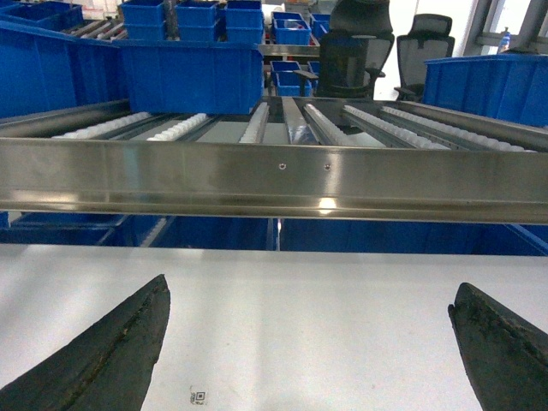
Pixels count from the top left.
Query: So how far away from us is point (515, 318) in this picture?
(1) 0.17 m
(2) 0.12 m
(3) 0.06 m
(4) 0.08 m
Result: (4) 0.08 m
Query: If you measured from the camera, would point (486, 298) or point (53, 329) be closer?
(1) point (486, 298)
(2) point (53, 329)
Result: (1) point (486, 298)
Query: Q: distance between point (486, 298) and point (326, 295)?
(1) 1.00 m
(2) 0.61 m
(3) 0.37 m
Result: (3) 0.37 m
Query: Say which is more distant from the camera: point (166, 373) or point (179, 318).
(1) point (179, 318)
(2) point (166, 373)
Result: (1) point (179, 318)
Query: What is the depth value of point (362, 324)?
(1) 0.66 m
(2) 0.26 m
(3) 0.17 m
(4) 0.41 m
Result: (4) 0.41 m
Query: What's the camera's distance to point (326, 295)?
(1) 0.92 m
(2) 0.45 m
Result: (2) 0.45 m
